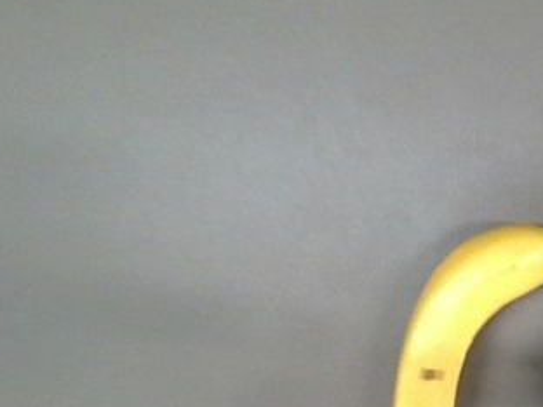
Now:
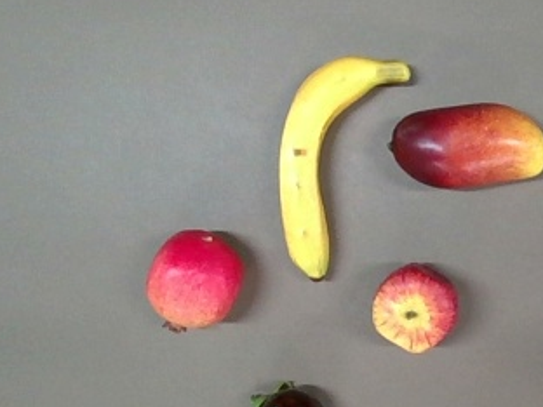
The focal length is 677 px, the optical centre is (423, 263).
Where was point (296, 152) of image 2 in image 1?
[427, 373]
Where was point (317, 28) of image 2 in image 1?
[474, 164]
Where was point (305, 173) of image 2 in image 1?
[437, 406]
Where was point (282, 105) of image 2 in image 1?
[406, 276]
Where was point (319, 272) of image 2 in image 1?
out of view
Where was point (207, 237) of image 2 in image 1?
out of view
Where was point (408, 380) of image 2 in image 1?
out of view
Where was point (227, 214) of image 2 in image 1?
out of view
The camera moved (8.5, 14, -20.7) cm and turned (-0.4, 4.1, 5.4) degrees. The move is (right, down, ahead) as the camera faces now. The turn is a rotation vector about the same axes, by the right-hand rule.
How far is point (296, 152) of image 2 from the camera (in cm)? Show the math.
Match in image 1: (427, 373)
Lens distortion: small
Without the rotation = (427, 373) rotated by (0.4, -4.1, -5.4) degrees = (389, 370)
Shift in y = 370 − 152 = 218 px
Pixels from centre = 370 − 263 = 107 px
Depth = (focal length × move down − pixels from centre × move ahead) / shift = (677 × 14 − 107 × (-20.7)) / 218 = (9478 − (-2214.9)) / 218 = 11692.9 / 218 = 53.6 cm
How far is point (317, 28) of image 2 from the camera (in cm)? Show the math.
Match in image 1: (474, 164)
Lens distortion: small
Without the rotation = (474, 164) rotated by (0.4, -4.1, -5.4) degrees = (416, 157)
Shift in y = 157 − 28 = 129 px
Pixels from centre = 157 − 263 = -106 px
Depth = (focal length × move down − pixels from centre × move ahead) / shift = (677 × 14 − (-106) × (-20.7)) / 129 = (9478 − 2194.2) / 129 = 7283.8 / 129 = 56.5 cm
